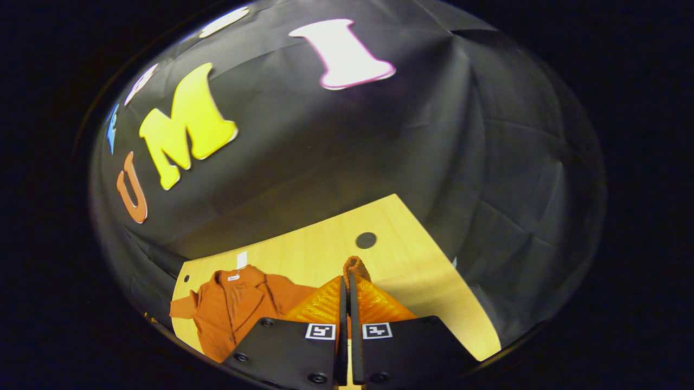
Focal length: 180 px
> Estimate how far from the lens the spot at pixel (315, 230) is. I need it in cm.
~52.1 centimetres
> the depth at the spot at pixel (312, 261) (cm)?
~42.0 centimetres
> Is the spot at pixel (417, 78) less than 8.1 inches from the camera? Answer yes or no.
No
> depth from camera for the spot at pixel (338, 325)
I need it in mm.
~66 millimetres
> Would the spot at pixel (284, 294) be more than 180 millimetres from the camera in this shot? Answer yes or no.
Yes
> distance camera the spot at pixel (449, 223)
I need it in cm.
~63.2 centimetres
